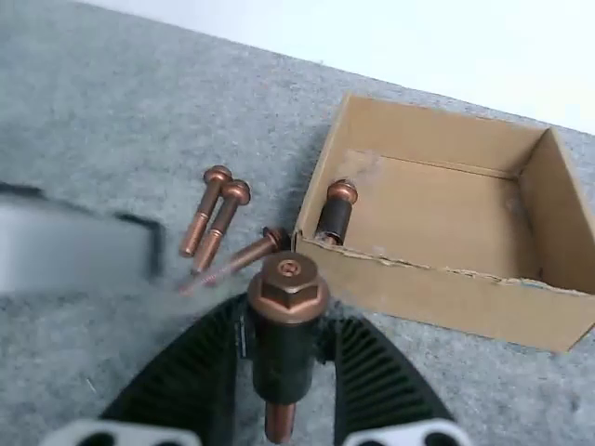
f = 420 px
Distance of the spot at 480,61 from the lens (millimetres)?
About 408 mm.
Distance of the spot at 203,71 from the lens (millimetres)?
About 434 mm.
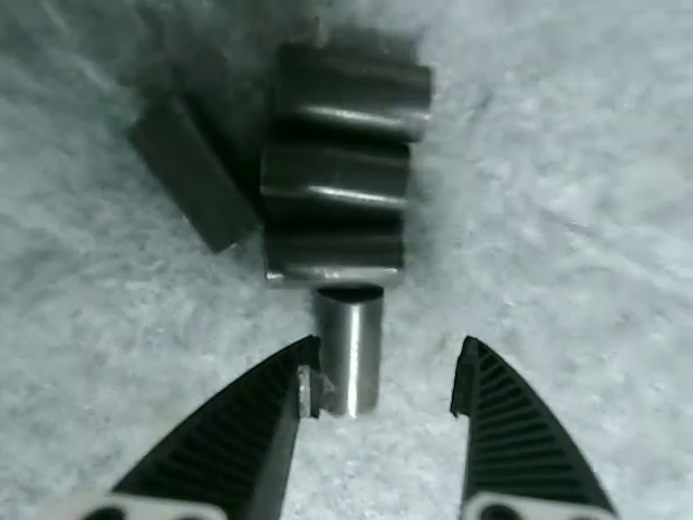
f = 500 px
Distance of the spot at 40,481 from the lens (millimetres)?
About 157 mm.
Distance of the spot at 373,470 from the lens (millimetres)?
About 162 mm.
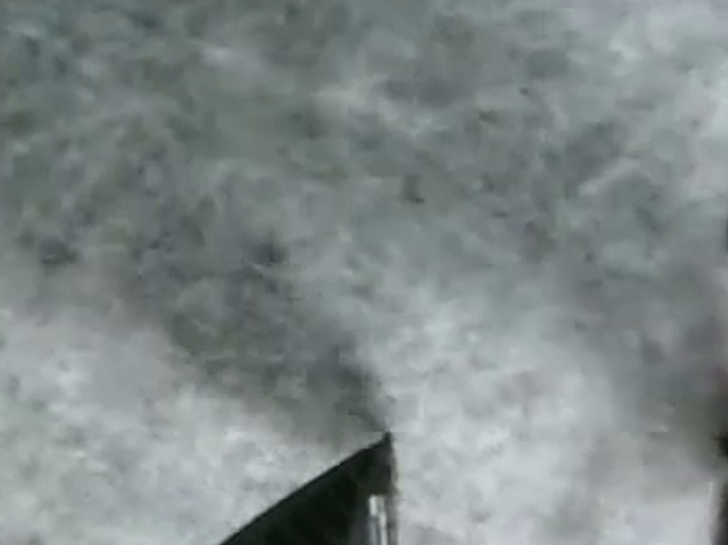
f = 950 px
Distance of the spot at 601,369 from the lens (millimetres)?
About 122 mm.
Distance of the spot at 473,445 from the lens (millimetres)?
About 127 mm.
